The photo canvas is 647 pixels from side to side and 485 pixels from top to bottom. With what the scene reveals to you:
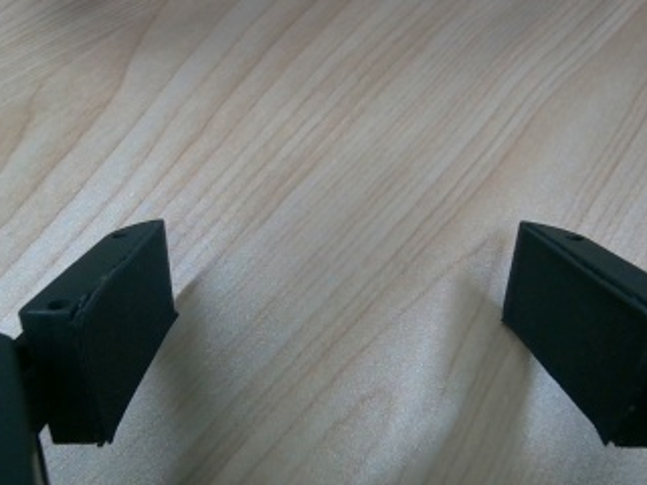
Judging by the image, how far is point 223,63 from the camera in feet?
0.450

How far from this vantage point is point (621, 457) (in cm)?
8.6

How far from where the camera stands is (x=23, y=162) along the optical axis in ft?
0.386

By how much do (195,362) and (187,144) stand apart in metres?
0.062

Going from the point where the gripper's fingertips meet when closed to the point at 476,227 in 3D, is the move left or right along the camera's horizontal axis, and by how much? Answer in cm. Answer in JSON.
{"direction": "right", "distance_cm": 3.5}

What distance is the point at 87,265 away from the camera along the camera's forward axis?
70mm

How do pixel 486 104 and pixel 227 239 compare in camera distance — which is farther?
pixel 486 104

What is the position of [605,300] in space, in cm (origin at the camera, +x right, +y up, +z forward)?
(4.4, -0.9, 7.0)

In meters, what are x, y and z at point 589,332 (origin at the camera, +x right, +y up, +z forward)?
(0.044, -0.015, 0.074)

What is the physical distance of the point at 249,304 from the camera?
10.4 centimetres

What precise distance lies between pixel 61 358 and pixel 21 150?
0.089 metres

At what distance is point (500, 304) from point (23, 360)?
9.7cm

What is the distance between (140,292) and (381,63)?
0.343 feet

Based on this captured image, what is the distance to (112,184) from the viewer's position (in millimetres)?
116

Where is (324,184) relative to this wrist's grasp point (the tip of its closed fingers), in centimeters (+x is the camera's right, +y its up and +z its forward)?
(-0.4, 2.3, 0.5)

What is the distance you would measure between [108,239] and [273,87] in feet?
0.246

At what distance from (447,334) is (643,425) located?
0.041 meters

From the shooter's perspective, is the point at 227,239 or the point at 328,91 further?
the point at 328,91

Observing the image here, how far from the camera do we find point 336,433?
92 millimetres

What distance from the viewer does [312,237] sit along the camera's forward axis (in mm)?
112

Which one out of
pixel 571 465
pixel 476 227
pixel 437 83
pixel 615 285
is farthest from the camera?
pixel 437 83

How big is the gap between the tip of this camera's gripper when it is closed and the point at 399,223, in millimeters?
20

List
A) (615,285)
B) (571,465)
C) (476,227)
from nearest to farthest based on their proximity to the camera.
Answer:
(615,285) → (571,465) → (476,227)

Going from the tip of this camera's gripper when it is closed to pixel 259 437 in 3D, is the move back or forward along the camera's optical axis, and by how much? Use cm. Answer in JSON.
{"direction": "back", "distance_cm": 2.3}

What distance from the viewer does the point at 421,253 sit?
0.112m

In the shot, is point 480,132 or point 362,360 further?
point 480,132

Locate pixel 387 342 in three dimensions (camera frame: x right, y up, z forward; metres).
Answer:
(0.014, -0.023, 0.101)
